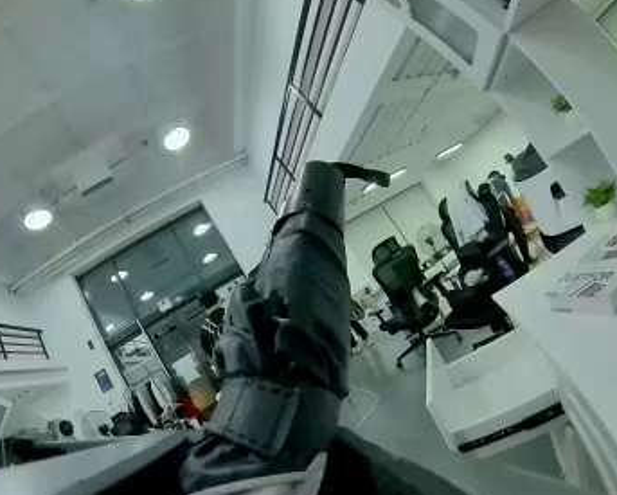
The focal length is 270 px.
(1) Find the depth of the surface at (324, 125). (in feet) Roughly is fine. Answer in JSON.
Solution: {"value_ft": 11}
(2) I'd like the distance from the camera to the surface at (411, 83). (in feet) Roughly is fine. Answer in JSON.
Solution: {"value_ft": 11}
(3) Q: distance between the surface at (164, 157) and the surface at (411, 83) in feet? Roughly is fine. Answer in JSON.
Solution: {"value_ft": 15}
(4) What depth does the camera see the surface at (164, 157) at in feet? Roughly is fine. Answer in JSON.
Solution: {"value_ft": 17}
